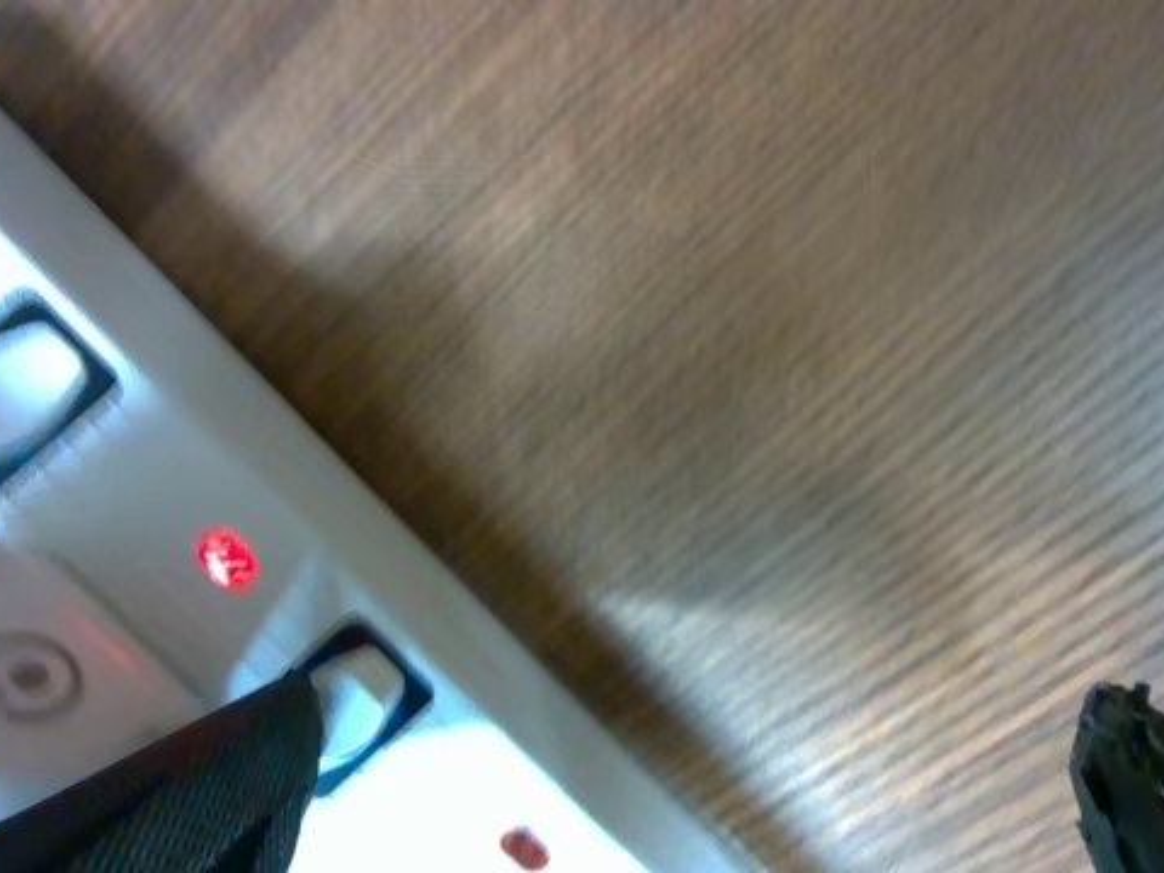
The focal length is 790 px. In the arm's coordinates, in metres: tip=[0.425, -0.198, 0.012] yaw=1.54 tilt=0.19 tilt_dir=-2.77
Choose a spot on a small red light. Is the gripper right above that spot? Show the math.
Small red light: at (229, 558)
Spot straight below the gripper: (708, 636)
Error right in the image ≈ -0.057 m
Error up in the image ≈ 0.018 m
Image right, in the arm's axes = (cos(yaw), sin(yaw)) = (cos(1.54), sin(1.54)) = (0.031, 1.000)
Image up, in the arm's axes = (-sin(yaw), cos(yaw)) = (-1.000, 0.031)
Move = error right × image right + error up × image up = -0.057 × (0.031, 1.000) + 0.018 × (-1.000, 0.031) = (-0.020, -0.056) m
Target = tip + move = (0.425, -0.198) + (-0.020, -0.056) = (0.405, -0.254) m
Distance to move = √((-0.020)² + (-0.056)²) = 0.059 m
Lined up (within 0.02 m)? 0.059 ≥ 0.02, so no
